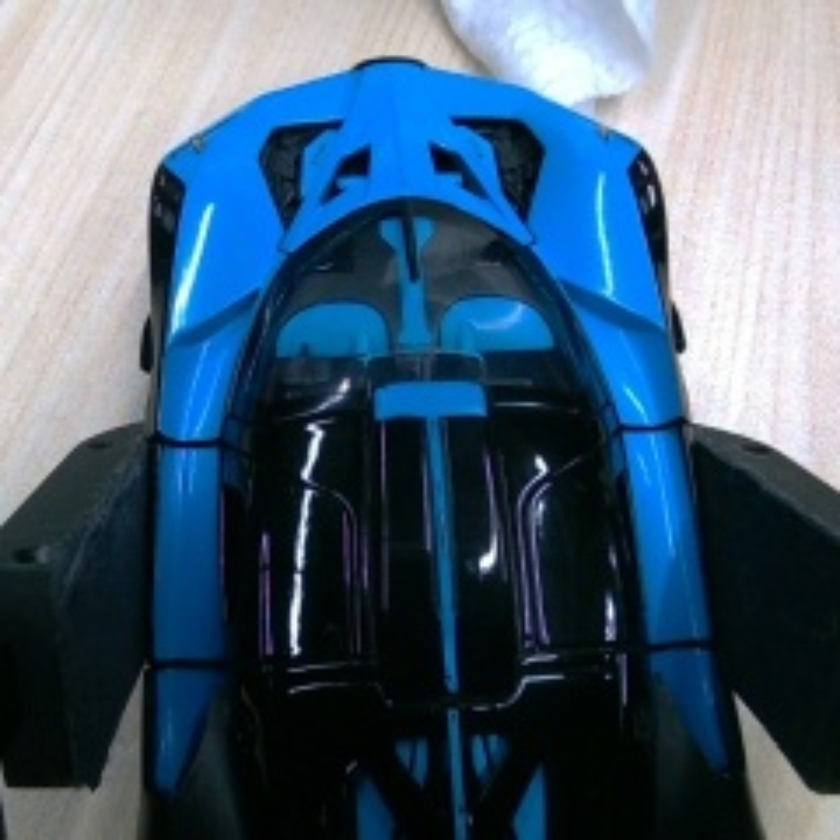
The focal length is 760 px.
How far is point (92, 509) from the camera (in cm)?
6.8
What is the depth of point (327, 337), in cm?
8.2
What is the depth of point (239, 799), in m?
0.068
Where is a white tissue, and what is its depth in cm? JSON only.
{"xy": [568, 47], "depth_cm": 13.4}
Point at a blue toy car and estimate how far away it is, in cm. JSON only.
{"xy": [428, 673], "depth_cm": 6.6}
